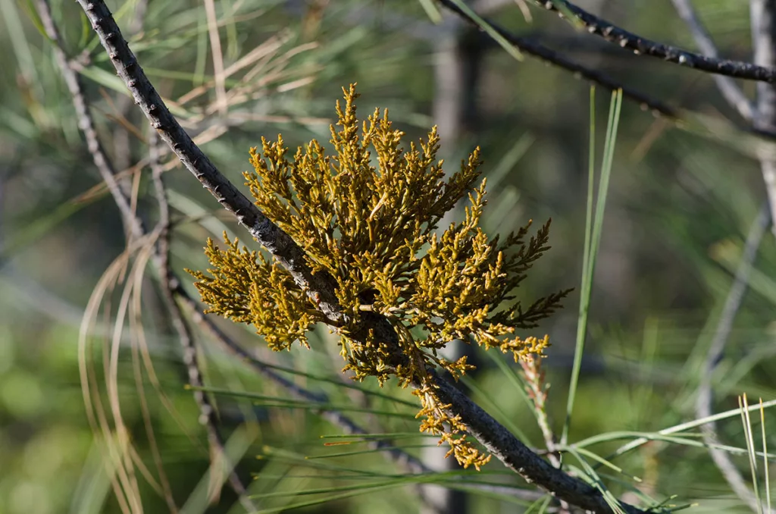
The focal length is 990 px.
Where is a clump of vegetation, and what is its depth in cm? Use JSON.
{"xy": [383, 259], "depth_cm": 39.9}
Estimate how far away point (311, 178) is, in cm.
38.9
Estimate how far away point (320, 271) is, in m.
0.400
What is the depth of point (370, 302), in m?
0.400
